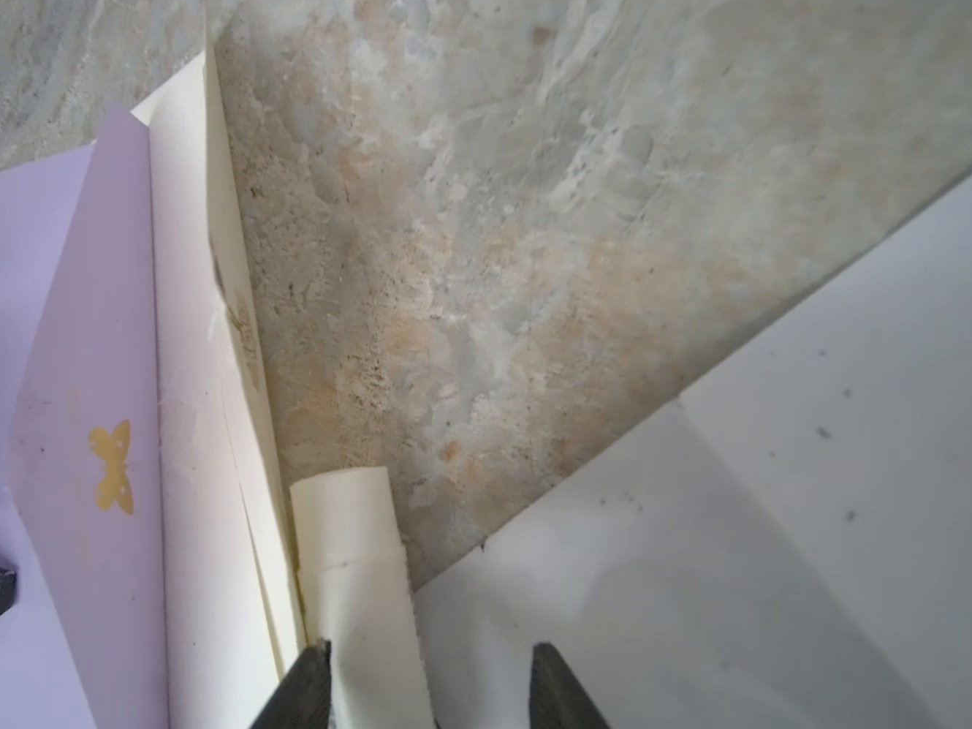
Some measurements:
lateral correction for the plain white sheet at column 843, row 530 - Right
